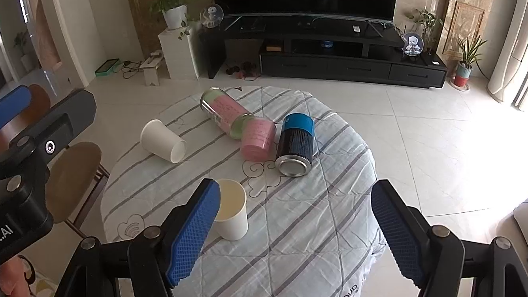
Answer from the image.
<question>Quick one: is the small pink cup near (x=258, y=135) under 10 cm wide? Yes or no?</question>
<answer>Yes</answer>
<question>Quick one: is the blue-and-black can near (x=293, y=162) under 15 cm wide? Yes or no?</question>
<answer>Yes</answer>
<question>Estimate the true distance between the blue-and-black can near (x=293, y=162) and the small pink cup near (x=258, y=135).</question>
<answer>The distance is about 8.7 cm.</answer>
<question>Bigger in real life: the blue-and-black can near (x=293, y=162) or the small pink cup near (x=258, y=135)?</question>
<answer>The blue-and-black can wins.</answer>
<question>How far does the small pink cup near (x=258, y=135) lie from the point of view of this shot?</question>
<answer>The small pink cup near (x=258, y=135) sits about 45.1 cm away.</answer>
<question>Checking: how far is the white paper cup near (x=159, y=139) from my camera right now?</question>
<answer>I'd estimate 43.5 cm.</answer>
